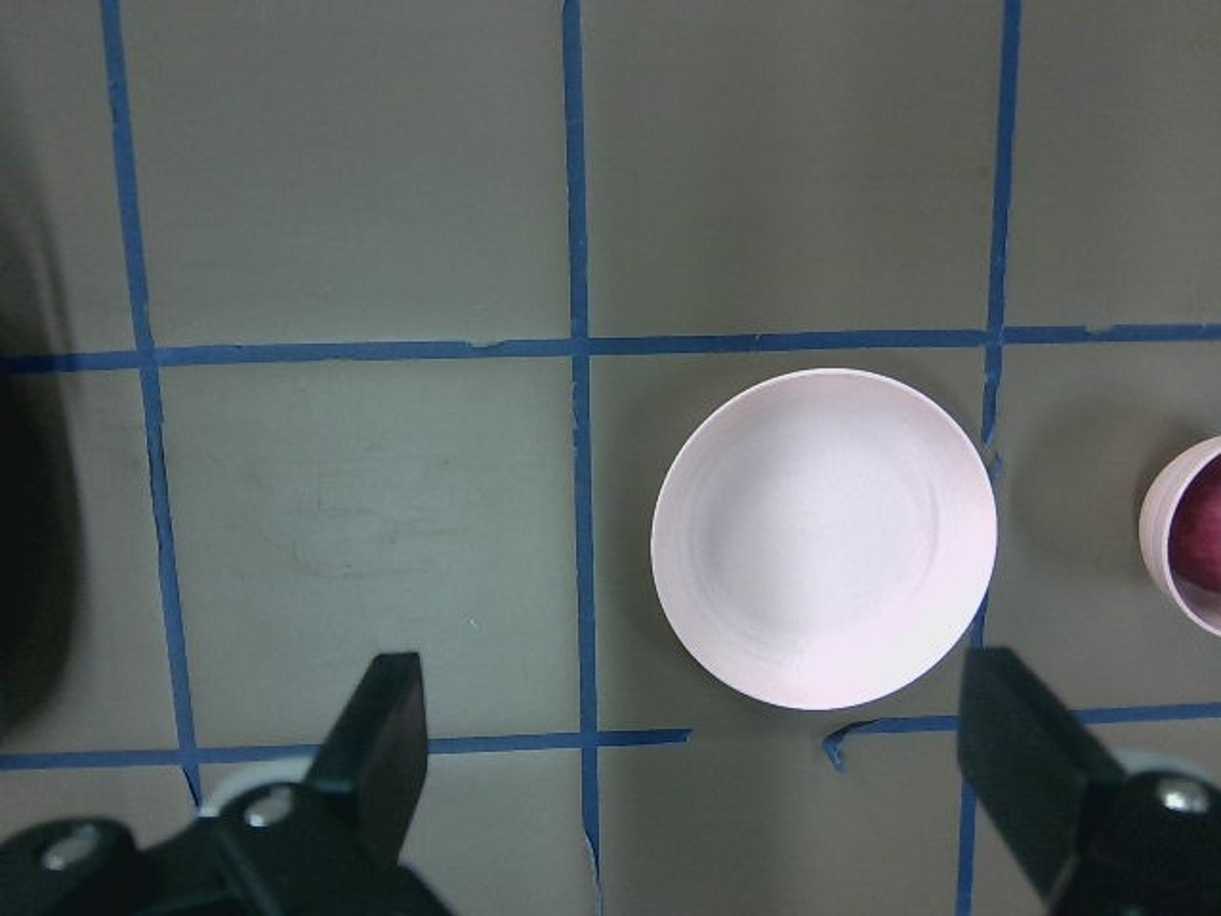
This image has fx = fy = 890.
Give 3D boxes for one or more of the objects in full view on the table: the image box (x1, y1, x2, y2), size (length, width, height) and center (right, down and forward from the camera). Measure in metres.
white plate: [651, 368, 996, 710], [0.191, 0.190, 0.024], [0.121, 0.046, 0.514] m

